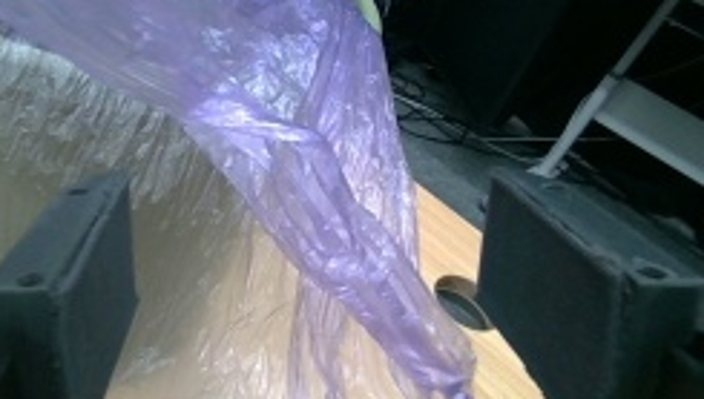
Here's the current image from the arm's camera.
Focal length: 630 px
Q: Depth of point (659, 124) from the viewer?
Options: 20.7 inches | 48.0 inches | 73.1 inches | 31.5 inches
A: 73.1 inches
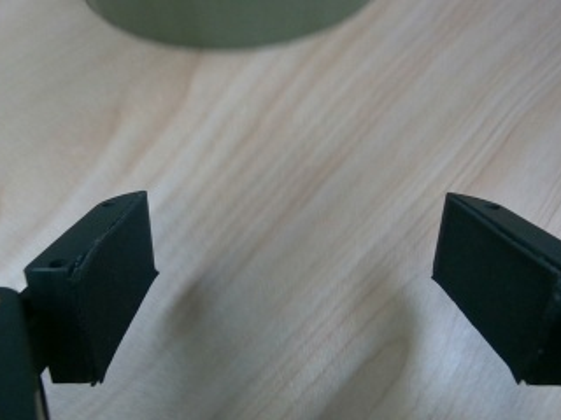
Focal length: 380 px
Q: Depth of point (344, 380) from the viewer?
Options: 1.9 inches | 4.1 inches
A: 4.1 inches
